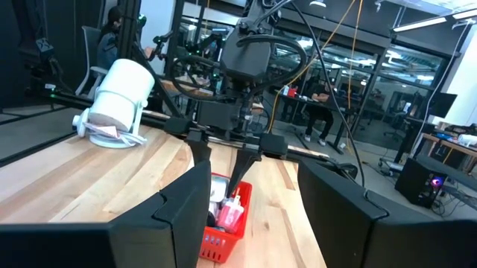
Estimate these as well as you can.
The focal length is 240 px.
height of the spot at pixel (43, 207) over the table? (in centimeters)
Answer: 0.0 cm
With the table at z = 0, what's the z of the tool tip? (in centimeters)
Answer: 21.2 cm
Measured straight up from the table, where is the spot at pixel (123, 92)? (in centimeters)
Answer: 13.0 cm
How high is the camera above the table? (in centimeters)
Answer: 25.6 cm
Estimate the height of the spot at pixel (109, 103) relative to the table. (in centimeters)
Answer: 10.2 cm
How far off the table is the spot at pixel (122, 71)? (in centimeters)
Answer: 16.8 cm
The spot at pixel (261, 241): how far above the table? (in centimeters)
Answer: 0.0 cm
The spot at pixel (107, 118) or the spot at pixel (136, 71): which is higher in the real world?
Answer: The spot at pixel (136, 71)
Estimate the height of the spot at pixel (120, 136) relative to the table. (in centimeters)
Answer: 3.4 cm
